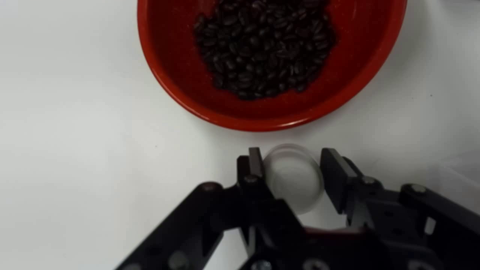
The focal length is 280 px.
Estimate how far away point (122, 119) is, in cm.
24.1
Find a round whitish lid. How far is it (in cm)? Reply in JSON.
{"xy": [292, 170], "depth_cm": 15.0}
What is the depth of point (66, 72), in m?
0.254
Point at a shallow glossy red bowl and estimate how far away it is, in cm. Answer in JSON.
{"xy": [367, 20], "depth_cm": 17.8}
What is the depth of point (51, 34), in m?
0.261
